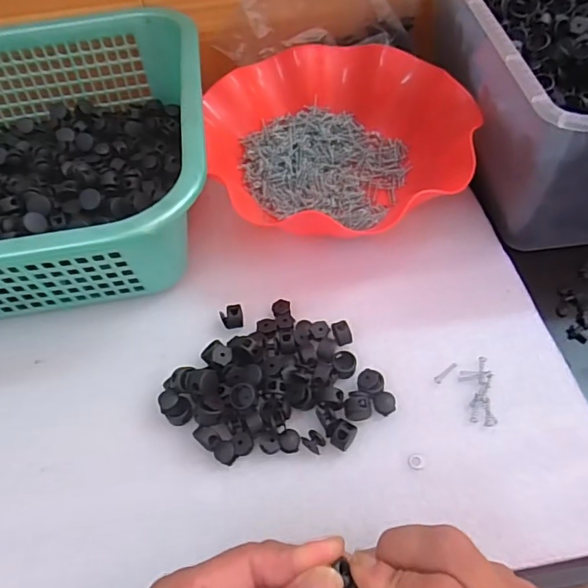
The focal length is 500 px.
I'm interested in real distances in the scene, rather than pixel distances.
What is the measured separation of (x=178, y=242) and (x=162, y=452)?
14.5cm

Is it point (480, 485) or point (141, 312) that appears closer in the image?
point (480, 485)

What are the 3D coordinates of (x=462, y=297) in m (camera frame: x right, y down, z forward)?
(0.126, 0.002, 0.376)

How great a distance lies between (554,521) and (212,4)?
0.493 metres

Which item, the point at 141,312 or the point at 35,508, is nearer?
the point at 35,508

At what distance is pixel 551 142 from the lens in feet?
1.025

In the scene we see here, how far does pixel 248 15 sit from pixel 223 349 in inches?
12.31

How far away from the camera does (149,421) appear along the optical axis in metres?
0.330

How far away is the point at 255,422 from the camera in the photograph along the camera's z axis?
31.0cm

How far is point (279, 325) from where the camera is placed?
358 millimetres

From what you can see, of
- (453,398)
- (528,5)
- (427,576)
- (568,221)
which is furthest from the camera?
(528,5)

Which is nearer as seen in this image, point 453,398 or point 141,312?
point 453,398

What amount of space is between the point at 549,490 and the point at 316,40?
0.417 meters

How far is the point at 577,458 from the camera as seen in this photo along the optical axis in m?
0.298

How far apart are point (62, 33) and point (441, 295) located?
16.37 inches

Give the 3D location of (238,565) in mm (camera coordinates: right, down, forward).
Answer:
(-24, 120, 222)

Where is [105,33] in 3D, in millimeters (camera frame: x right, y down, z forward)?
(-177, -244, 472)

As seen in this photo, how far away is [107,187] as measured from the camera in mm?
401

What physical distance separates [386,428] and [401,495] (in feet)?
0.133

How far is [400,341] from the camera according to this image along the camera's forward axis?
354mm

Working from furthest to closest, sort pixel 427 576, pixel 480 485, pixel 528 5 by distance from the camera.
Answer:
1. pixel 528 5
2. pixel 480 485
3. pixel 427 576

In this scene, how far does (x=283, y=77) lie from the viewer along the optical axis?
0.467 metres

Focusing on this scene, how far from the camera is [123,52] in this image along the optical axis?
0.483 m
